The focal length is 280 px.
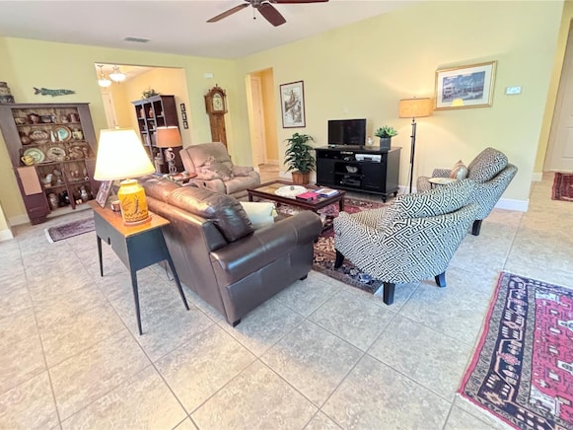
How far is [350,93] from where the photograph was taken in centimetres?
469

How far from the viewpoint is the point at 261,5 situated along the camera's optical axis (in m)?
2.76

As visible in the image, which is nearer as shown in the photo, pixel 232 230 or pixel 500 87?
pixel 232 230

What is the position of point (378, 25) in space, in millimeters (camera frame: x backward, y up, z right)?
(-4103, 2729, 1310)

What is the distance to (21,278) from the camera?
2.52 m

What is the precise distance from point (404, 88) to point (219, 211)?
147 inches

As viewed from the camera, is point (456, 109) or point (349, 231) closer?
point (349, 231)

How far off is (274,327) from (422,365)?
2.81 ft

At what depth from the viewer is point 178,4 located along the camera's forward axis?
10.3 feet

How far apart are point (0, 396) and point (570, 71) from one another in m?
7.75

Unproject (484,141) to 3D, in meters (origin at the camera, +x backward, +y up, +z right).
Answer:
(-3.68, 0.94, 2.52)

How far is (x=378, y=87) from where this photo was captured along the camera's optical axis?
172 inches

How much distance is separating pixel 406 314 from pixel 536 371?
0.65m

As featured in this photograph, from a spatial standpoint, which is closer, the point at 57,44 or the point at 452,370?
the point at 452,370

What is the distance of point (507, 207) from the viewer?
3.73 m

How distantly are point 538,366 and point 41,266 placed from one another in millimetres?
3946

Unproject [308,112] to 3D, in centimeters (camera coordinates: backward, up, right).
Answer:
(-535, 193, 40)

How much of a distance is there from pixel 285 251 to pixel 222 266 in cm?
50

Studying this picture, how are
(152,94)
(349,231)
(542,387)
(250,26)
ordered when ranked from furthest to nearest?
(152,94), (250,26), (349,231), (542,387)

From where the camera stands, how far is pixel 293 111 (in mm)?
5582

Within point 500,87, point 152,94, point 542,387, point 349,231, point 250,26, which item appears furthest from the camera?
point 152,94

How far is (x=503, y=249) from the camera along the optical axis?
2693mm

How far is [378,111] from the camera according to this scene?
447 cm
